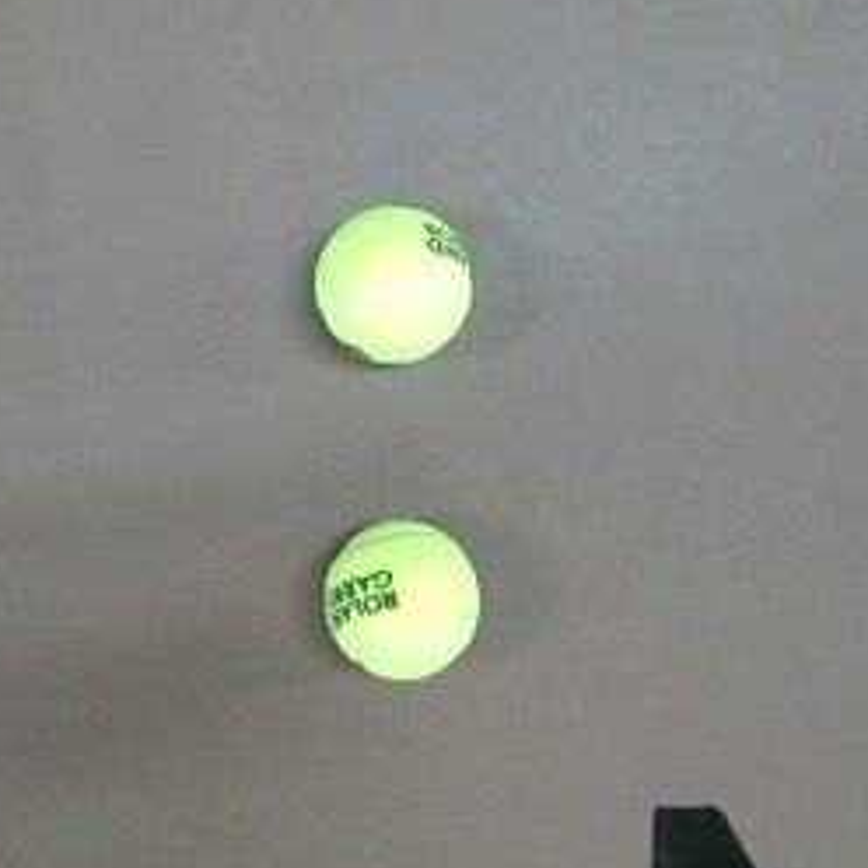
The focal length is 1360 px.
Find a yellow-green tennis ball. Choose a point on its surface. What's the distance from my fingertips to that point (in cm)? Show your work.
Where the fingertips would meet: at (255, 834), depth ≈ 16.4 cm
Yellow-green tennis ball: at (400, 596), depth ≈ 56.4 cm
Ahead = object depth − fingertip depth = 56.4 − 16.4 = 40.0 cm
Right of the fingertips ≈ 3.4 cm
Down from the fingertips ≈ 4.6 cm
Total distance = √(ahead² + right² + down²) = √(40.0² + 3.4² + 4.6²) = 40.4 cm
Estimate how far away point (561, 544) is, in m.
0.624
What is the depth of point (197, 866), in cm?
62.3
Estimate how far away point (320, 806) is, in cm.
62.4
